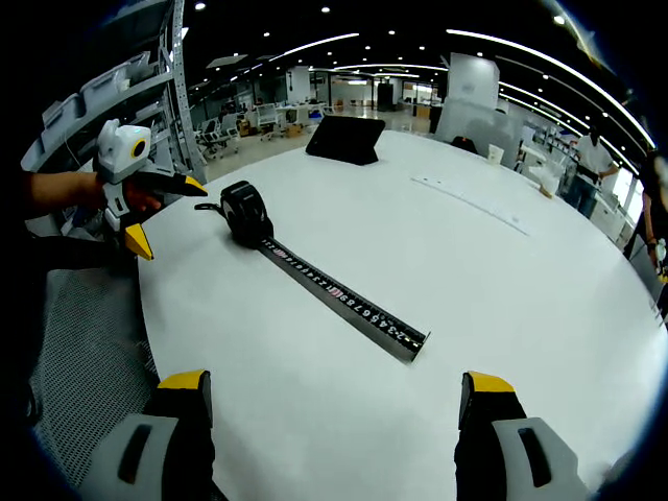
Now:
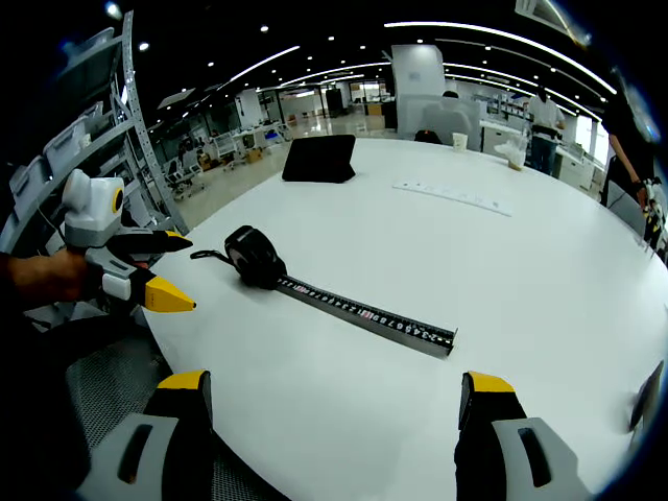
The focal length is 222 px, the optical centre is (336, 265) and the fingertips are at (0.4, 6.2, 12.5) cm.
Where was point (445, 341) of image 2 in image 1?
[412, 343]
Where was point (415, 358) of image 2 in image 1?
[376, 354]
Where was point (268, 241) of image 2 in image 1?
[260, 199]
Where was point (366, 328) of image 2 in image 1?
[331, 307]
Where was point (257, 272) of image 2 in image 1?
[242, 228]
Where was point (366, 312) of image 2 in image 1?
[336, 290]
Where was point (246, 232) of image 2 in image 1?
[242, 186]
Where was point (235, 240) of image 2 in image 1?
[229, 192]
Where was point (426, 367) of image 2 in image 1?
[386, 367]
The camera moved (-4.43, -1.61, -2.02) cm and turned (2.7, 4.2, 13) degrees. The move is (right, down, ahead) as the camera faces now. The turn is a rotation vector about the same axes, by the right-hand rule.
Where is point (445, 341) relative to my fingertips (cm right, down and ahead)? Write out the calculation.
Same point in image 1: (412, 343)
Lens distortion: too large to triangulate
Depth ≈ 20.2 cm
Right of the camera ≈ 11.4 cm
Down from the camera ≈ 7.9 cm
Offset = (right, down, depth) - fingertips = (11.4, 7.9, 20.2) - (0.4, 6.2, 12.5) = (11.0, 1.7, 7.7) cm
Is that point where the fingertips would close? no
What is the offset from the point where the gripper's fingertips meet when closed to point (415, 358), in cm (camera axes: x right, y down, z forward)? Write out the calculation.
Same point in image 1: (376, 354)
Lens distortion: too large to triangulate
Depth ≈ 20.6 cm
Right of the camera ≈ 8.3 cm
Down from the camera ≈ 9.7 cm
Offset = (right, down, depth) - fingertips = (8.3, 9.7, 20.6) - (0.4, 6.2, 12.5) = (7.9, 3.5, 8.1) cm
Is that point where the fingertips would close? no
